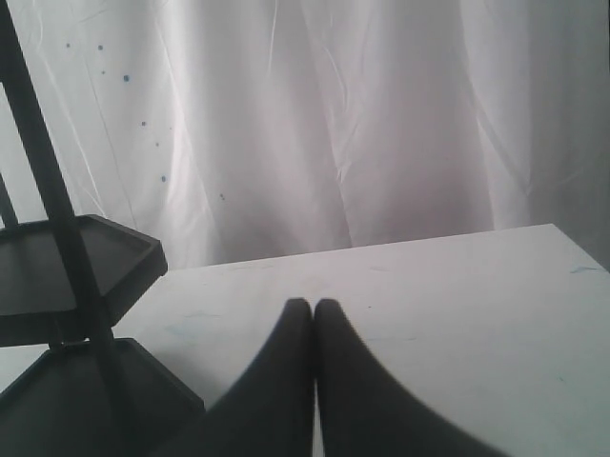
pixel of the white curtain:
(333, 124)
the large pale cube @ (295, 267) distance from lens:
large pale cube not visible
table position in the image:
(457, 286)
